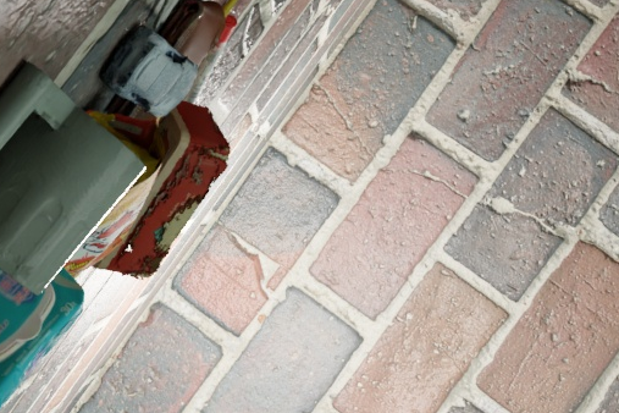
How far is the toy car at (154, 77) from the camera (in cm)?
85.9
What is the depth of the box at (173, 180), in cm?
105.8
